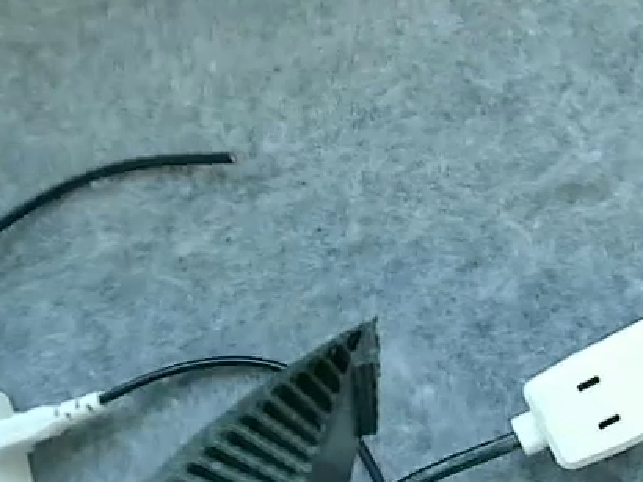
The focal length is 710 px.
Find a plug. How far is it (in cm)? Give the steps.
Pixel: (606, 399)
Opposite edges: (583, 351), (631, 444)
Apparent size = √((631 − 583)² + (444 − 351)²) = 105 px
Physical size ≈ 2.9 cm
Depth = focal length × physical size / apparent size = 710 × 2.9 / 105 = 19.6 cm
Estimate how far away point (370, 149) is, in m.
0.259
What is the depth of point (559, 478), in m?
0.225
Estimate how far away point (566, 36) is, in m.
0.254
